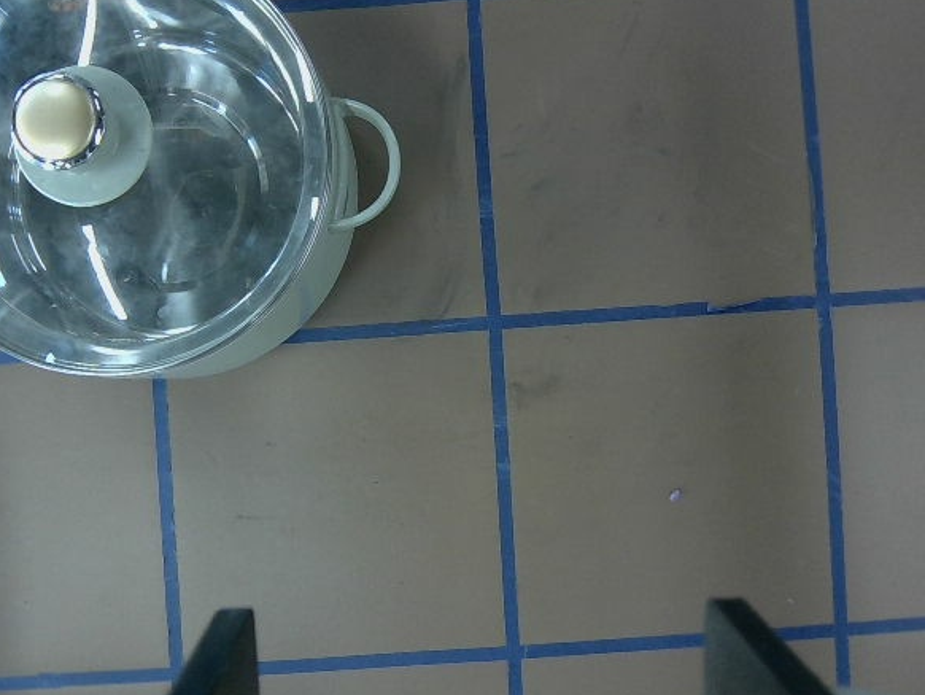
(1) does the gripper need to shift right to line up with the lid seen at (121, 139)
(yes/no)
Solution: no
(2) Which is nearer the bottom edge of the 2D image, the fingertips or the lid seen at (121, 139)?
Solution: the fingertips
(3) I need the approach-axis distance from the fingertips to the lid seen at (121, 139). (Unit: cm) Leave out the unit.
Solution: 20.6
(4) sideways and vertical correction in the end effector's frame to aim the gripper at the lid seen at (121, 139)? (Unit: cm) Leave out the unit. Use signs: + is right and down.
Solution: [-15.6, -14.0]
